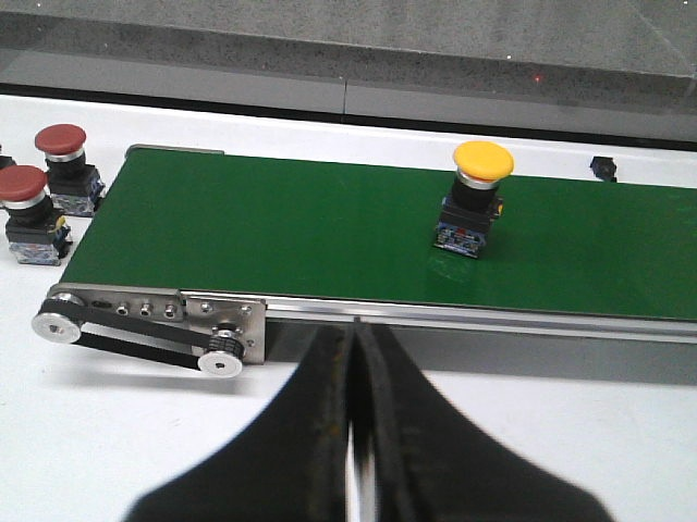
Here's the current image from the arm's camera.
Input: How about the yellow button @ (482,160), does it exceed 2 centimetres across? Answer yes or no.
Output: Yes.
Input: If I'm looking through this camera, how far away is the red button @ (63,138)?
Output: 43.1 centimetres.
